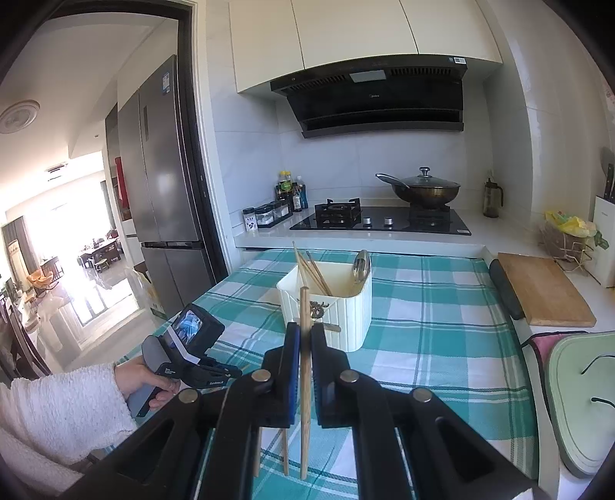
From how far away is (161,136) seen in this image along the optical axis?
36.59 inches

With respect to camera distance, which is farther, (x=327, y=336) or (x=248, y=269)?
(x=248, y=269)

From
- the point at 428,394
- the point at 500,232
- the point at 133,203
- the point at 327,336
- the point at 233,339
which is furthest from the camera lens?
the point at 133,203

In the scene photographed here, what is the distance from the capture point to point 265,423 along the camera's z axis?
0.067 m

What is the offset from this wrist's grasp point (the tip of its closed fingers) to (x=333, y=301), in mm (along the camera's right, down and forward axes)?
(47, 20, 249)

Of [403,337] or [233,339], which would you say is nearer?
[403,337]

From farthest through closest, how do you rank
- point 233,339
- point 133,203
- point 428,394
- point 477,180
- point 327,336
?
point 133,203 → point 477,180 → point 233,339 → point 327,336 → point 428,394

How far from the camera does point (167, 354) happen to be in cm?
26.7

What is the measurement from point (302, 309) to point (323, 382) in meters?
0.060

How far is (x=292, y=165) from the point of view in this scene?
1376mm

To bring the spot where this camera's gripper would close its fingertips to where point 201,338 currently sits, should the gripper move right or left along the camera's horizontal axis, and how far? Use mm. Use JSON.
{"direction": "left", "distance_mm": 135}

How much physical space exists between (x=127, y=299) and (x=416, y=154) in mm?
4211

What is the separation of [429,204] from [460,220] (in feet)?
0.582

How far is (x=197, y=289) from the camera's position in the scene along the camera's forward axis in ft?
4.179

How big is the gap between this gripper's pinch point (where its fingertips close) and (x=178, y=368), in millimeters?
227

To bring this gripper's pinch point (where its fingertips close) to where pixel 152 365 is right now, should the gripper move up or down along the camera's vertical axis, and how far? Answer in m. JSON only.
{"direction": "down", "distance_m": 0.091}

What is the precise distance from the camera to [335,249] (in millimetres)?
858

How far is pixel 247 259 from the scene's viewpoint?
107.9 centimetres

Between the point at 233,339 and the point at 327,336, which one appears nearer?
the point at 327,336

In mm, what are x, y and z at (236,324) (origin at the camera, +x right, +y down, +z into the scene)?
(-161, 140, 544)

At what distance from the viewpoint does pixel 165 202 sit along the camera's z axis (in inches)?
43.52

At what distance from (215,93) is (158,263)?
3.761ft

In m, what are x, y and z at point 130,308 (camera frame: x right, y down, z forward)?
(-2.568, 0.624, 2.777)

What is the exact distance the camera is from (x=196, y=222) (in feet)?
3.410

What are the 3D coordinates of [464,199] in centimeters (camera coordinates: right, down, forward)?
(86.4, -35.6, 102.1)

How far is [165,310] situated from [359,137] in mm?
1896

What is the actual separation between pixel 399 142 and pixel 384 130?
11.7cm
